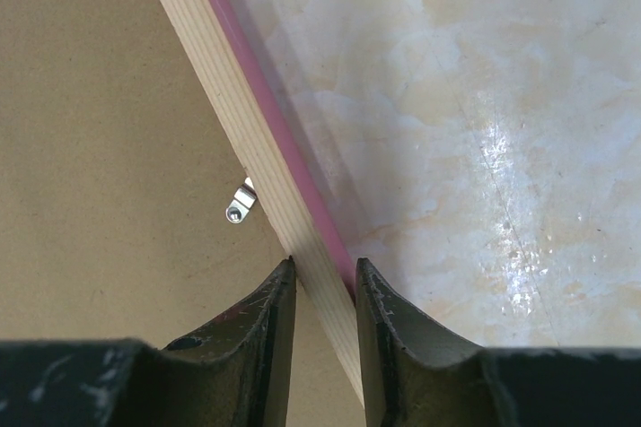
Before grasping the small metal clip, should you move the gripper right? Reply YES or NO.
NO.
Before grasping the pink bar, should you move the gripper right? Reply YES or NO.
NO.
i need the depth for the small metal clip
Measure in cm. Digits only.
16.0
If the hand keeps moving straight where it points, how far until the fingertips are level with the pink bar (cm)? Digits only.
3.0
